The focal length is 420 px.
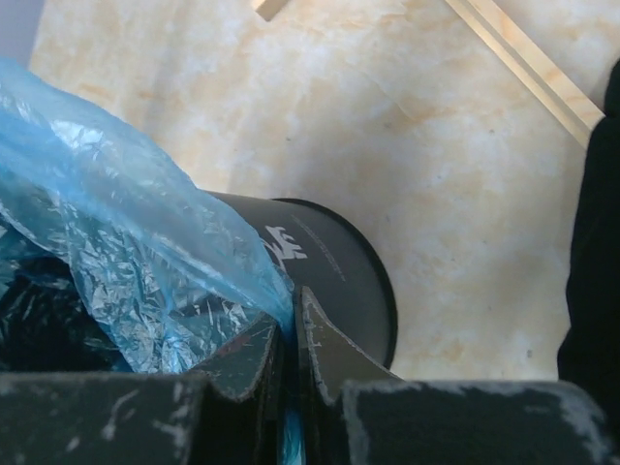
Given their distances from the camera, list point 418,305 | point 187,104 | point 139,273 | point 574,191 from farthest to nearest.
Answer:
1. point 187,104
2. point 418,305
3. point 574,191
4. point 139,273

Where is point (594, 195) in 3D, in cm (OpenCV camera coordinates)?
(19.3, -2.5, 28.4)

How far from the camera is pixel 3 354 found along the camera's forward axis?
0.268 meters

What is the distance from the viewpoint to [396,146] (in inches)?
14.87

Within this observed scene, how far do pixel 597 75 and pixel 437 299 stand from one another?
0.211 metres

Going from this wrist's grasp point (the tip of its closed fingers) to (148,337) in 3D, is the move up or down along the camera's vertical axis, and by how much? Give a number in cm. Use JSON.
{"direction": "down", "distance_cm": 2.3}

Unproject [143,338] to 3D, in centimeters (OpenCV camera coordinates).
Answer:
(-7.2, 4.6, 17.9)

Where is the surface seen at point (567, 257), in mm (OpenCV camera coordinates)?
(197, 19, 321)

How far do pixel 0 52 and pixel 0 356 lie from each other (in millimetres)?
557

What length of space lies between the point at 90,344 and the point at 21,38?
0.561 m

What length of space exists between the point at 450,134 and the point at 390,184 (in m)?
0.066

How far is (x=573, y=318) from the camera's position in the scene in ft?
0.978

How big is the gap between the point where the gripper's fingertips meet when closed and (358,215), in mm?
250

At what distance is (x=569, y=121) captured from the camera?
30.4 cm

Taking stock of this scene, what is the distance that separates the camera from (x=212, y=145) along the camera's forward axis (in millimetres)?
462

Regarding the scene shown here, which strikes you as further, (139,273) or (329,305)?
(329,305)

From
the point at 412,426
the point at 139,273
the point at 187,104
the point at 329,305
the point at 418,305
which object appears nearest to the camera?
the point at 412,426

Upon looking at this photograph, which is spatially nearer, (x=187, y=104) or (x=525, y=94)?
(x=525, y=94)

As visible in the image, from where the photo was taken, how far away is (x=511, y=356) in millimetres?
335

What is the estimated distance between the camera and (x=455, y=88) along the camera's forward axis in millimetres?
357

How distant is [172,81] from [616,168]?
0.440 meters

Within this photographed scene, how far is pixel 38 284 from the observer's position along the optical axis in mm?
277

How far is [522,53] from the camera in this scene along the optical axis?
0.300m

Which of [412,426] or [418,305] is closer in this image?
[412,426]

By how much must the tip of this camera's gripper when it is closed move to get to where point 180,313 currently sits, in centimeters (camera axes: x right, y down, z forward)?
(-4.4, 1.0, 1.3)

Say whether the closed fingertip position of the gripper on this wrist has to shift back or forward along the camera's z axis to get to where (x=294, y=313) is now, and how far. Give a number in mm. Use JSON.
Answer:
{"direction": "back", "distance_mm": 34}

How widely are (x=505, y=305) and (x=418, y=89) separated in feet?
0.649
